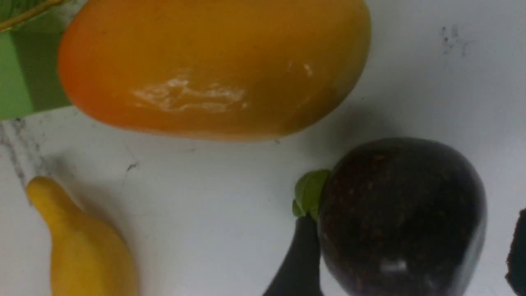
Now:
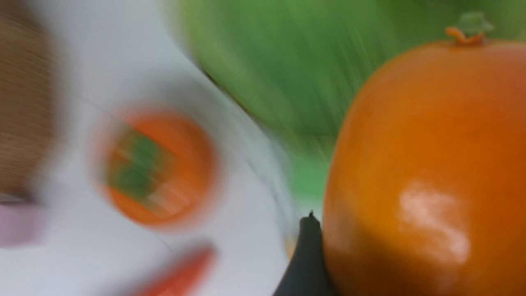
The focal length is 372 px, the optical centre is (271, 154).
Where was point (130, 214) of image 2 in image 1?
out of view
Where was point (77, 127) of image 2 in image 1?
out of view
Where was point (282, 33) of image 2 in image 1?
out of view
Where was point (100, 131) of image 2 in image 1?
out of view
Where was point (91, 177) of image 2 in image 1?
out of view
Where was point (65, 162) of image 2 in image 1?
out of view
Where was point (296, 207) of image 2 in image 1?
[35, 143]
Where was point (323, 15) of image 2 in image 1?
out of view
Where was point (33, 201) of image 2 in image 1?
out of view
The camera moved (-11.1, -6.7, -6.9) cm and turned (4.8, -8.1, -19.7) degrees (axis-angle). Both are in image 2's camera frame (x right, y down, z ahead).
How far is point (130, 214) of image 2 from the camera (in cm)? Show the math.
Same point in image 1: out of view, so can't triangulate
Depth ~ 25.9 cm
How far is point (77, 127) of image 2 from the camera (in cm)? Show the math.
Same point in image 1: out of view, so can't triangulate
Depth ~ 34.3 cm
